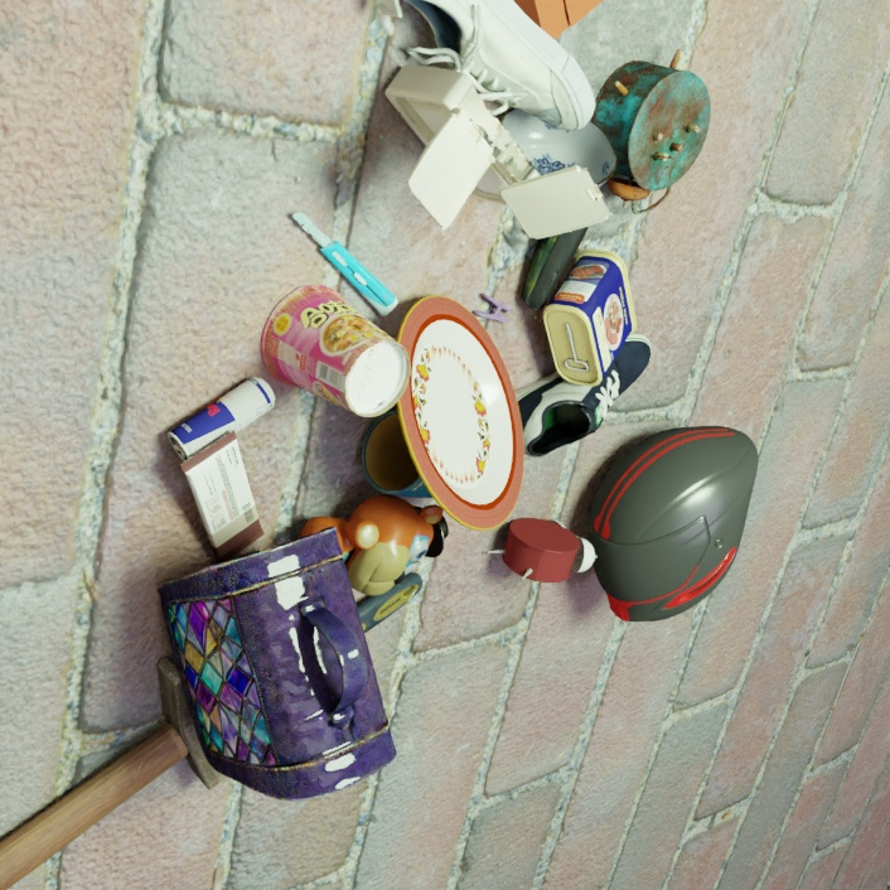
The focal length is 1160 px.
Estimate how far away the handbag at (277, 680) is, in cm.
100.3
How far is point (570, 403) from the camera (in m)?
1.239
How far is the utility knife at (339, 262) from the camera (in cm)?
102.5
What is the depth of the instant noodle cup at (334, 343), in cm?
100.4
